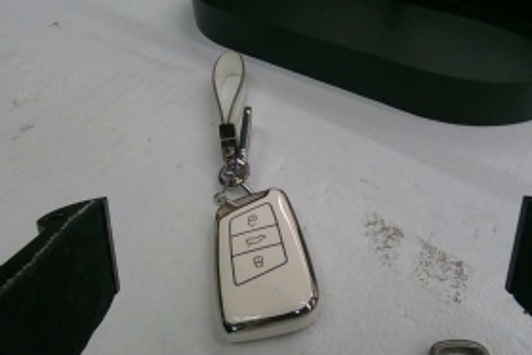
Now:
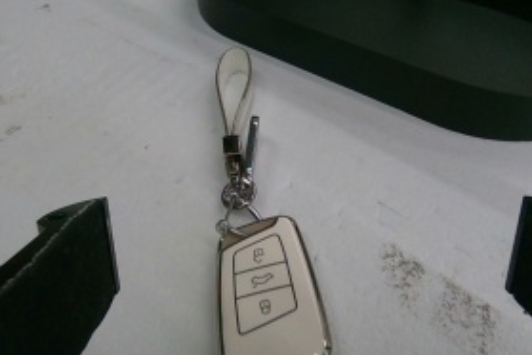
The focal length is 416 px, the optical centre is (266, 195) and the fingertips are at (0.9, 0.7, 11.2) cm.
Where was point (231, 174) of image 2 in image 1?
[227, 157]
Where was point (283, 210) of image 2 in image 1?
[274, 185]
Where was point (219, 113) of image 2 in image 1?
[216, 108]
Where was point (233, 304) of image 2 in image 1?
[229, 261]
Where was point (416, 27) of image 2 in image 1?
[395, 33]
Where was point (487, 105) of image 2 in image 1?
[456, 92]
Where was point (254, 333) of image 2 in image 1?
[249, 283]
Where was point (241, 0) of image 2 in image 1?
[235, 15]
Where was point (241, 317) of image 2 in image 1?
[237, 271]
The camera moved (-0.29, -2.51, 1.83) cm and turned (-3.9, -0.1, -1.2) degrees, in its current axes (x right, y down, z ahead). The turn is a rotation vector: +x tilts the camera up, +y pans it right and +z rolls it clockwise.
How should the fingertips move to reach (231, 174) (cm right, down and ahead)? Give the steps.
Same point in image 1: (227, 157)
Lens distortion: small
Corrected for the turn = (227, 157) rotated by (3.9, 0.1, 1.2) degrees = (229, 127)
Parallax in y = 127 - 174 = -47 px
Pixels from centre = 127 - 195 = -68 px
Depth = (focal length × move down - pixels from centre × move ahead) / parallax = (416 × (-2.51) - (-68) × 1.83) / (-47) = (-1044.16 - (-124.44)) / (-47) = -919.72 / (-47) = 19.6 cm
Right of the camera = (x - centre x) × depth / focal length = (231 - 266) × 19.6 / 416 = -1.6 cm
Down from the camera = (y - centre y) × depth / focal length = (174 - 195) × 19.6 / 416 = -1.0 cm
From the fingertips = (right, down, depth) - fingertips = (-1.6, -1.0, 19.6) - (0.9, 0.7, 11.2) = (-2.5, -1.7, 8.4) cm
Between the fingers? no
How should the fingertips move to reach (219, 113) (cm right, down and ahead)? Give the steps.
Same point in image 1: (216, 108)
Lens distortion: small
Corrected for the turn = (216, 108) rotated by (3.9, 0.1, 1.2) degrees = (218, 77)
Parallax in y = 77 - 113 = -36 px
Pixels from centre = 77 - 195 = -118 px
Depth = (focal length × move down - pixels from centre × move ahead) / parallax = (416 × (-2.51) - (-118) × 1.83) / (-36) = (-1044.16 - (-215.94)) / (-36) = -828.22 / (-36) = 23.0 cm
Right of the camera = (x - centre x) × depth / focal length = (219 - 266) × 23.0 / 416 = -2.6 cm
Down from the camera = (y - centre y) × depth / focal length = (113 - 195) × 23.0 / 416 = -4.5 cm
From the fingertips = (right, down, depth) - fingertips = (-2.6, -4.5, 23.0) - (0.9, 0.7, 11.2) = (-3.5, -5.2, 11.8) cm
Between the fingers? no
